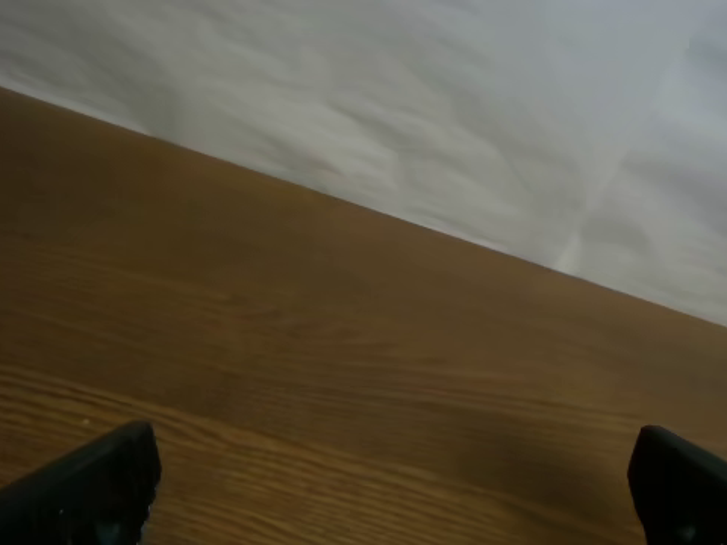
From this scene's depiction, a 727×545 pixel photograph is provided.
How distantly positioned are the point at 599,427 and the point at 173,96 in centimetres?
59.2

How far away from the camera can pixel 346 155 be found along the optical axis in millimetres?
628

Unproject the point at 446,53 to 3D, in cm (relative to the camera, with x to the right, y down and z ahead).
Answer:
(9.5, -24.9, 55.4)

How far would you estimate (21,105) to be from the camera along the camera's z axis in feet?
1.965

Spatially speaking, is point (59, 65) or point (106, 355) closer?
point (106, 355)

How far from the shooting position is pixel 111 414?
0.941 feet

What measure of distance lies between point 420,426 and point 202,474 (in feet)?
0.493

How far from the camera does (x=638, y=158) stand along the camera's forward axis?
0.588 meters

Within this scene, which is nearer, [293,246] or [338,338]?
[338,338]

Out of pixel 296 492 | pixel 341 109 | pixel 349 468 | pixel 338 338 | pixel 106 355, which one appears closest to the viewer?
pixel 296 492

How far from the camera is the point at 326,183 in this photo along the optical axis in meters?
0.651

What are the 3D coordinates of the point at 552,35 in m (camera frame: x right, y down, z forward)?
(0.210, -0.263, 0.533)

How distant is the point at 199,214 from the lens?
0.510m

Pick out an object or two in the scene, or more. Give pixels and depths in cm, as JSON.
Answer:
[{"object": "pale wall", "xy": [520, 106], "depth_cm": 57.3}]

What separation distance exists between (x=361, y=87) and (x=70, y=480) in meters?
0.566

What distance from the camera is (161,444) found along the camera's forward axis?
11.01 inches

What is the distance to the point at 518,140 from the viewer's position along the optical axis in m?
0.593

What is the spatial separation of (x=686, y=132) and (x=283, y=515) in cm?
60.6
